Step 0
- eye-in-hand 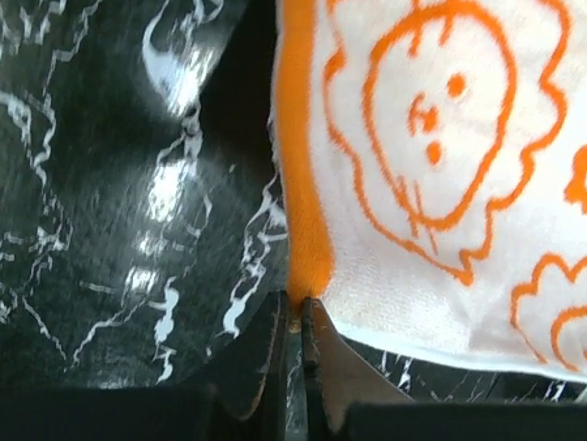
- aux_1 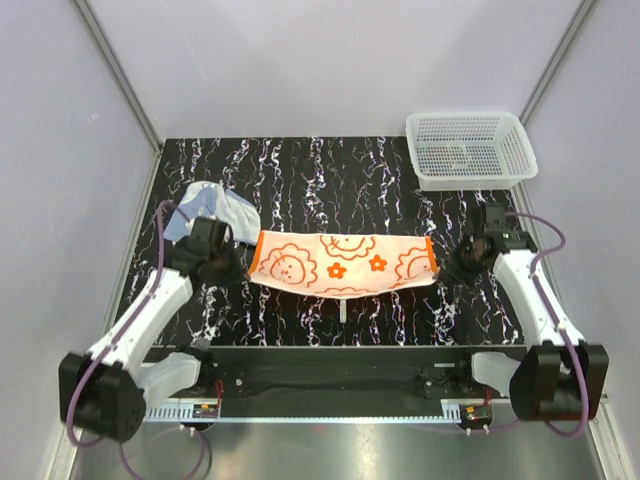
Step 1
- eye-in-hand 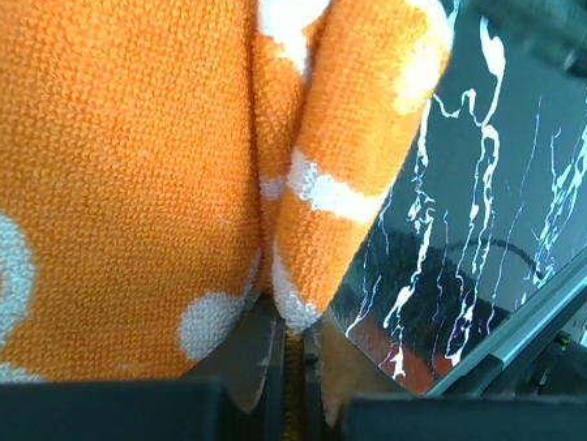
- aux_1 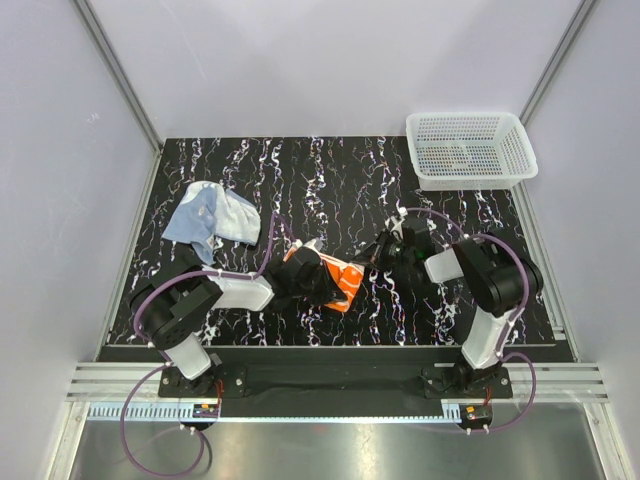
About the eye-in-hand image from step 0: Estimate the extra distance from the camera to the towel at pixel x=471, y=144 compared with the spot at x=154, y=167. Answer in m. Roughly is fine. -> 0.05 m
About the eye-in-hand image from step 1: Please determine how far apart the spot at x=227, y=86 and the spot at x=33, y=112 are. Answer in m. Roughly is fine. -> 0.04 m
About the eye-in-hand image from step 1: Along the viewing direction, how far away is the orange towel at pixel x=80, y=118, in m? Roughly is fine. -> 0.09 m
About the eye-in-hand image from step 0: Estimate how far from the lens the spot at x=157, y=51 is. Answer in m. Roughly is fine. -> 0.19 m
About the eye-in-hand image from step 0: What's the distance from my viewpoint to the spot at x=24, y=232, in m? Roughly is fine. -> 0.20 m
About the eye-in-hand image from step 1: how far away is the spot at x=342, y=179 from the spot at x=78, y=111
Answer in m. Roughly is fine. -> 0.05 m
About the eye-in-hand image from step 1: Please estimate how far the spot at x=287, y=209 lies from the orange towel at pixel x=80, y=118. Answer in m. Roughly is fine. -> 0.05 m
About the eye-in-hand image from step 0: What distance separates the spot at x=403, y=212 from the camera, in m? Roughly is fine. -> 0.26 m
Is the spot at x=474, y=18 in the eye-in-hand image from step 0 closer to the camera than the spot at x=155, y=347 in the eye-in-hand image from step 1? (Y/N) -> N
